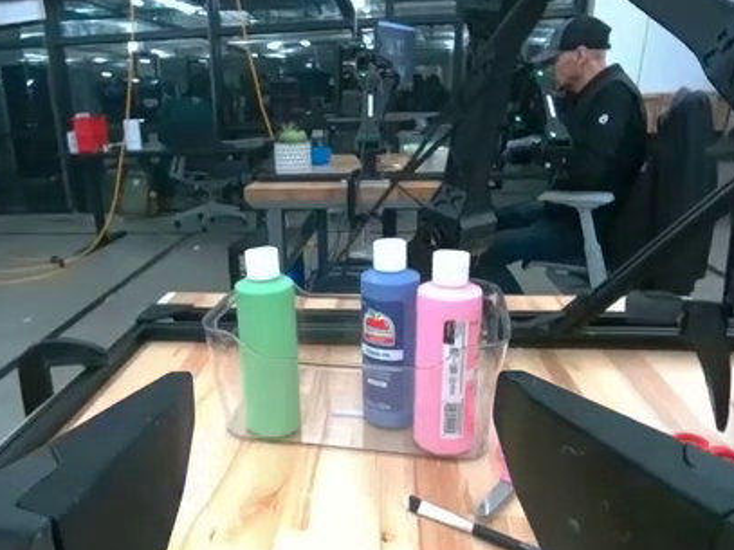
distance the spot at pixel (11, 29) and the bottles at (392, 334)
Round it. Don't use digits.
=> Five hundred sixteen centimetres
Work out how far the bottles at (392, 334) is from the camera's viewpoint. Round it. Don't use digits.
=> Forty-nine centimetres
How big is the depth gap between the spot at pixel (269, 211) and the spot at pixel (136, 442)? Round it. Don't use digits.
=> One hundred eighty-nine centimetres
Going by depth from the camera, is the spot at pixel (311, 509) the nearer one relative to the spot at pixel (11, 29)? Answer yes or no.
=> Yes
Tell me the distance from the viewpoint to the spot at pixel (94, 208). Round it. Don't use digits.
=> Four hundred forty-seven centimetres
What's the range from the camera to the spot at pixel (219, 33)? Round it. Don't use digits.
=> Four hundred forty-one centimetres
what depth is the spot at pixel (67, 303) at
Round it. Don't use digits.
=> Three hundred twenty centimetres
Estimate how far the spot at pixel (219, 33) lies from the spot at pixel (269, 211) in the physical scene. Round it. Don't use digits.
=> Three hundred four centimetres
